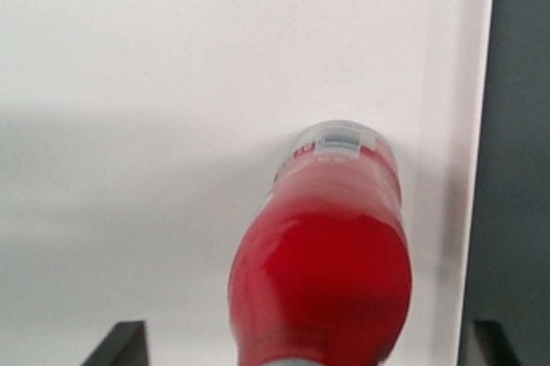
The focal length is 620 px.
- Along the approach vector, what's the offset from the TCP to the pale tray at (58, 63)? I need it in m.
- about 0.132 m
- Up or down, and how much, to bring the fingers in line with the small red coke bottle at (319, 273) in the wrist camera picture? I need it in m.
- 0.024 m up
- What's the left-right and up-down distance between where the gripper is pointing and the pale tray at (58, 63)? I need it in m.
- 0.118 m left and 0.066 m up
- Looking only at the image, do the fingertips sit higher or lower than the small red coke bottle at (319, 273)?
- lower
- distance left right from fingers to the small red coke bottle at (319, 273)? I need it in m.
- 0.005 m right
